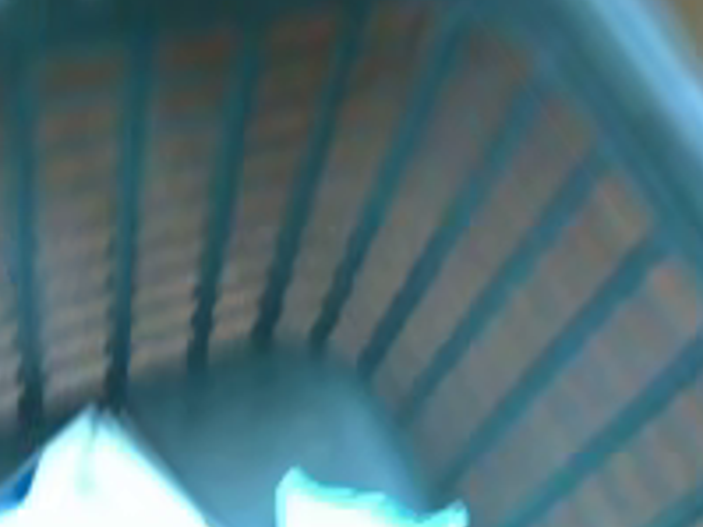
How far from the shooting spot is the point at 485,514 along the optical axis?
1.556 ft

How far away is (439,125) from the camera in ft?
1.366

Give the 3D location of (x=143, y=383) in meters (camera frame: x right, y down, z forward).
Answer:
(-0.089, 0.052, 0.520)

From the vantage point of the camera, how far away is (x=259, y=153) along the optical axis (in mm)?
422

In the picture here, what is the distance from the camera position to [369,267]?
0.489 meters

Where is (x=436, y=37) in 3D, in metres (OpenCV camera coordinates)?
(0.030, -0.077, 0.387)

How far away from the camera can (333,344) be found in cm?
53.6

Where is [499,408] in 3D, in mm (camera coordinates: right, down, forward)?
(58, 56, 446)

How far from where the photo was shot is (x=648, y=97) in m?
0.338

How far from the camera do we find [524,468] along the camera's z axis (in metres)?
0.441

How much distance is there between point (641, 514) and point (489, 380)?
8.7 centimetres

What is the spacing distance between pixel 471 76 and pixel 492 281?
0.263ft

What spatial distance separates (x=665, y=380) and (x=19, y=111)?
0.709 ft

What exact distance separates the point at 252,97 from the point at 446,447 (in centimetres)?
18.0

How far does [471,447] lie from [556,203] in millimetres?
130

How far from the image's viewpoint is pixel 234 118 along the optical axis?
1.316 ft

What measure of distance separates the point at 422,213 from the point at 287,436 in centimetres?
13.5

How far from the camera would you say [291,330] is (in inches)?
20.96
